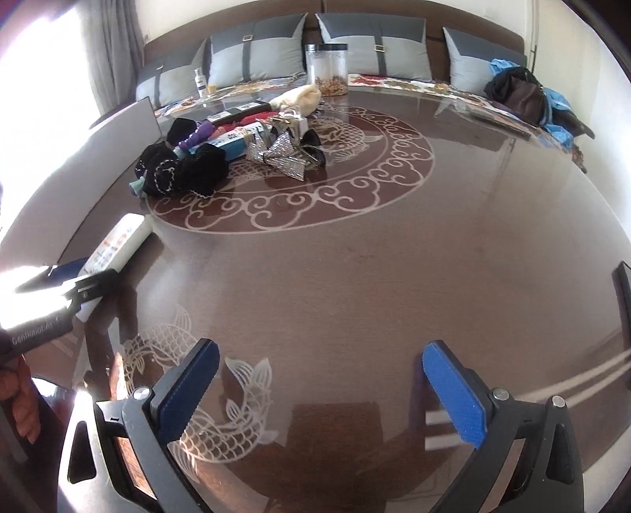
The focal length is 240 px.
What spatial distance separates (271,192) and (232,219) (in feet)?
0.138

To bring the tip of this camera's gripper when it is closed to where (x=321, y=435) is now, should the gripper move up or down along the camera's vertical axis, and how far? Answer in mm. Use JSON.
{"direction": "down", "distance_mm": 40}

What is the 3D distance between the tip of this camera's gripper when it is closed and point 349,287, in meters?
0.033

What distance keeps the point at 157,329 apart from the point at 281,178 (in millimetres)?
165

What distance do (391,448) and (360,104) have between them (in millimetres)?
466

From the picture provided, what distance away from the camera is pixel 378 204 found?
0.183 meters

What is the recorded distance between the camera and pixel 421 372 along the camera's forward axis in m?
0.108

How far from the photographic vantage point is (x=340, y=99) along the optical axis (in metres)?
0.378

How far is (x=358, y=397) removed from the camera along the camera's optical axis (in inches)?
4.11

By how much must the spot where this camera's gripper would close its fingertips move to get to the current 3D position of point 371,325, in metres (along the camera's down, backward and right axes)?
(-0.007, 0.003, 0.027)

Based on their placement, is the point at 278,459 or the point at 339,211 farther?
the point at 339,211

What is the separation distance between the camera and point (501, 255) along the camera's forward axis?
0.482 feet

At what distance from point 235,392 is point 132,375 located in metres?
0.077

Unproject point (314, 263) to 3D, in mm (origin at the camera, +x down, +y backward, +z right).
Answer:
(-5, -153, -3)

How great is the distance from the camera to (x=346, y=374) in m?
0.112

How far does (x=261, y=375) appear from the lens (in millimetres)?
113

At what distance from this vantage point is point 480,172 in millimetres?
215

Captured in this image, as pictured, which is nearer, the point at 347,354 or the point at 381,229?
the point at 347,354

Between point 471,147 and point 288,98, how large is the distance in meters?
0.263

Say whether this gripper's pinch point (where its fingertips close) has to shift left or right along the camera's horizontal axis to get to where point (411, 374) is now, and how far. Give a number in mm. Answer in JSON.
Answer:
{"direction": "right", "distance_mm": 45}

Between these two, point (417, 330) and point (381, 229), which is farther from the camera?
point (381, 229)

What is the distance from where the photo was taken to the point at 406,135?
10.42 inches

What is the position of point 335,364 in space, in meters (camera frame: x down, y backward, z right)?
(0.047, -0.115, 0.008)

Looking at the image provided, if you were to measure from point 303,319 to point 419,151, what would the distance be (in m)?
0.230

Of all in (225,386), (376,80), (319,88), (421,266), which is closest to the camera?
(225,386)

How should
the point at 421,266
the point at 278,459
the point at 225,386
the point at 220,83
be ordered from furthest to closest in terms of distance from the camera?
the point at 220,83, the point at 421,266, the point at 225,386, the point at 278,459

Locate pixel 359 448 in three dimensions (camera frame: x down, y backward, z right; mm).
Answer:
(82, -89, 18)
